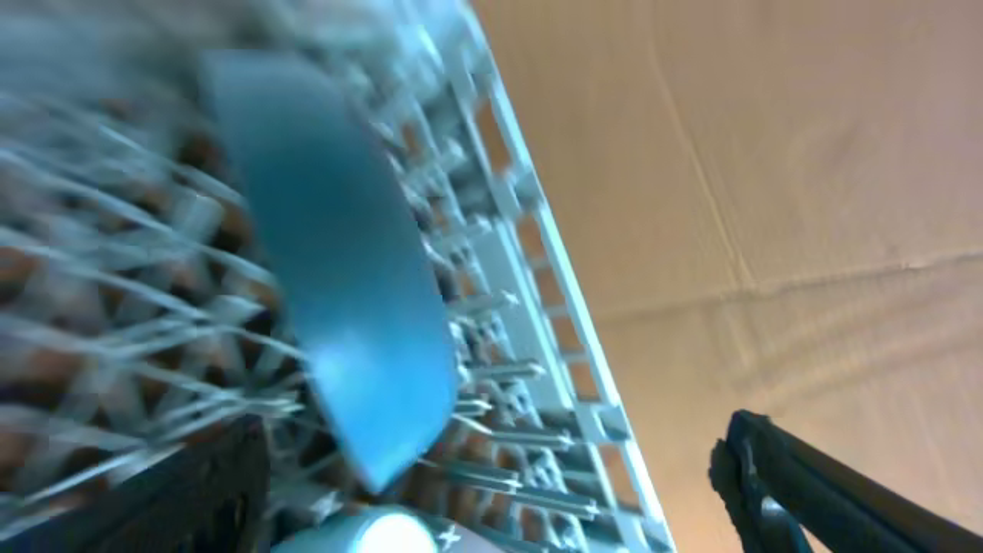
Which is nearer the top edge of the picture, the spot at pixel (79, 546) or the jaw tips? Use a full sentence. The jaw tips are nearer the top of the picture than the spot at pixel (79, 546).
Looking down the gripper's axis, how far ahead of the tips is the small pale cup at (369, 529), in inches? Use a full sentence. Along the tool axis, the small pale cup at (369, 529) sits beyond the tool tip by 3.5 inches.
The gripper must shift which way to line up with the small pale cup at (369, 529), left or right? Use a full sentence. Relative to the gripper, the small pale cup at (369, 529) is on the left.
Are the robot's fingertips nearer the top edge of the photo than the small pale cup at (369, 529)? Yes.
